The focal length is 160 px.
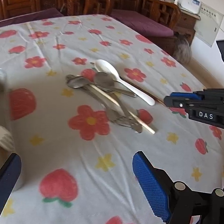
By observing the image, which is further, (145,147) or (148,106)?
(148,106)

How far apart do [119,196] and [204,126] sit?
0.245 metres

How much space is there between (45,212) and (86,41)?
445mm

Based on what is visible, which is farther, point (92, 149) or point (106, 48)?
point (106, 48)

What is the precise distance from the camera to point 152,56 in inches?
18.06

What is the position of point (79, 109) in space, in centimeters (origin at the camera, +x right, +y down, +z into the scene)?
(-5.4, -0.3, 26.4)

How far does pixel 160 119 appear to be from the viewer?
0.291 meters

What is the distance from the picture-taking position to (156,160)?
0.234 m

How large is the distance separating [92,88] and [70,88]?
0.042m

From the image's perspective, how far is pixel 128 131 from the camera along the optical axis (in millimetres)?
258

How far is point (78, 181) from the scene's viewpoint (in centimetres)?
18.7

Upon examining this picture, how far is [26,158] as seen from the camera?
18.7cm

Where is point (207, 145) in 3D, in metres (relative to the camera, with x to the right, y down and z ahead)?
(0.202, 0.067, 0.277)

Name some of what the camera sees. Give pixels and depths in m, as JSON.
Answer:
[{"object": "worktop", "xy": [52, 193], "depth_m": 0.168}]

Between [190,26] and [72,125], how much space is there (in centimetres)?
174.3

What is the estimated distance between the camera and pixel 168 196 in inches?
2.78

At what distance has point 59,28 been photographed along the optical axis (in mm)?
489

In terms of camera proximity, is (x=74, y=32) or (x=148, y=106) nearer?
(x=148, y=106)
